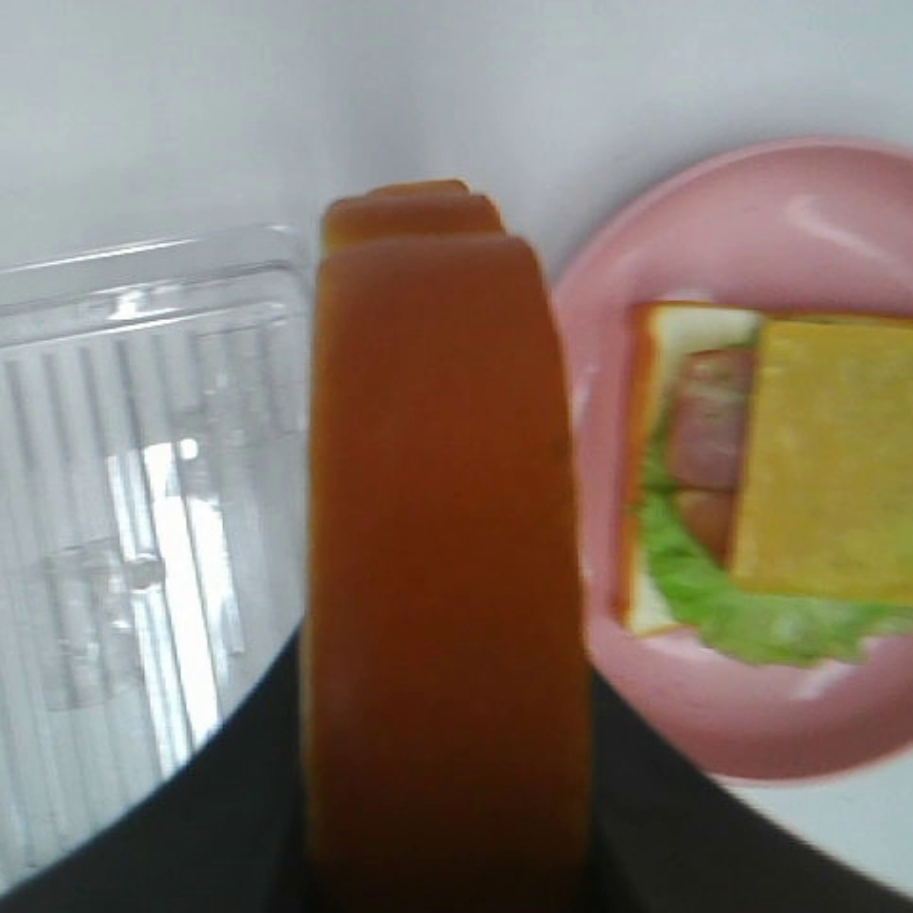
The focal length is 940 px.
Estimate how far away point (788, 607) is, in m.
0.306
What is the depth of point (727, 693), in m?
0.326
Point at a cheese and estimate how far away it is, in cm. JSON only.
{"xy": [870, 417], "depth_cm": 29.8}
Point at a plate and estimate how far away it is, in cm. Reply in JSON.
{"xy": [815, 223], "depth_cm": 32.0}
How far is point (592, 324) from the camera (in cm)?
31.2
